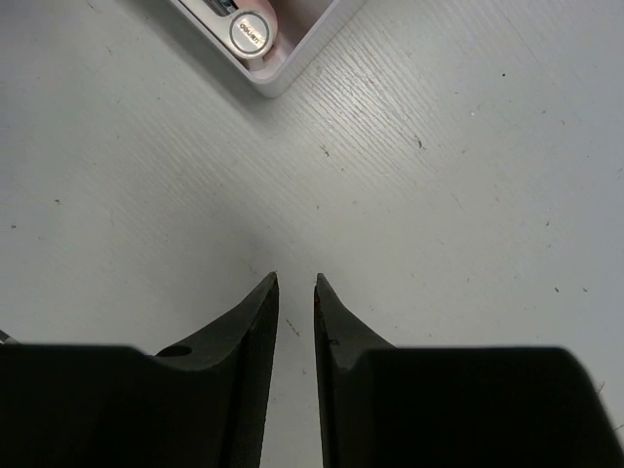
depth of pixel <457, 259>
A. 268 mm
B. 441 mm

A

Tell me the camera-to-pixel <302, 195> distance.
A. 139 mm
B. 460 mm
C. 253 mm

C

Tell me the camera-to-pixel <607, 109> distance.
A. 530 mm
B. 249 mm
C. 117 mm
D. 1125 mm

B

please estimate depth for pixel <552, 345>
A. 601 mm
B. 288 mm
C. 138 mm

B

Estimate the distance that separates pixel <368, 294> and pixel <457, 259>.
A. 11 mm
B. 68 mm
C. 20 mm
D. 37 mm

B

